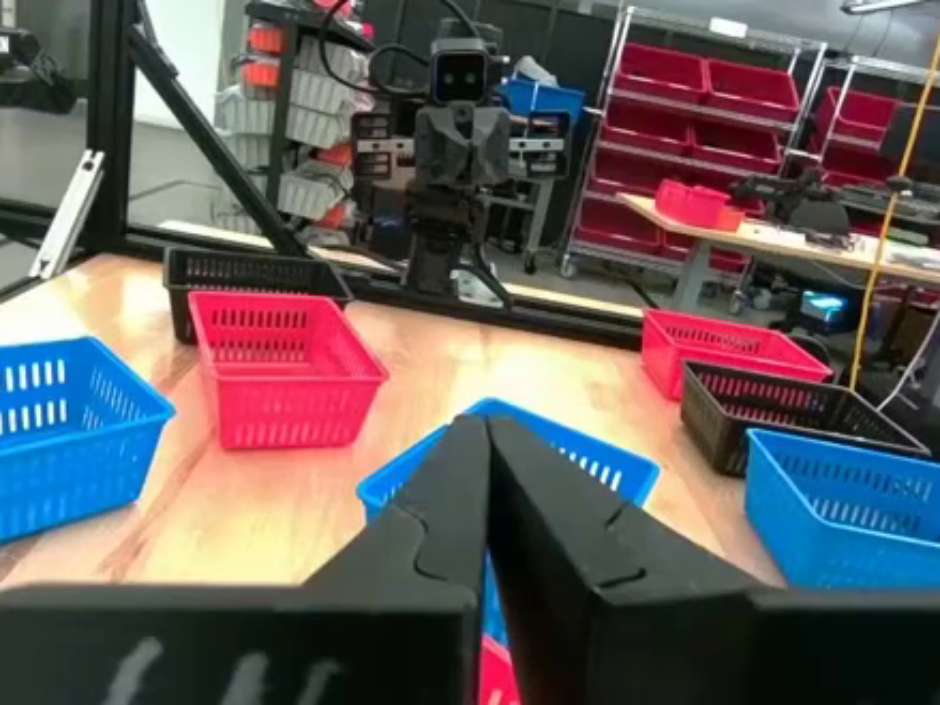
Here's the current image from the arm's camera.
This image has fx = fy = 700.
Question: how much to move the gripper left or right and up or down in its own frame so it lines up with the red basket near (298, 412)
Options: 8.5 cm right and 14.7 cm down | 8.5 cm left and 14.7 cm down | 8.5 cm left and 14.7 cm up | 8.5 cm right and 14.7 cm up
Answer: 8.5 cm left and 14.7 cm down

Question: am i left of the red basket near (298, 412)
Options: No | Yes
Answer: No

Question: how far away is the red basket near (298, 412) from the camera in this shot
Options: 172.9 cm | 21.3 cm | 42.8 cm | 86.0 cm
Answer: 42.8 cm

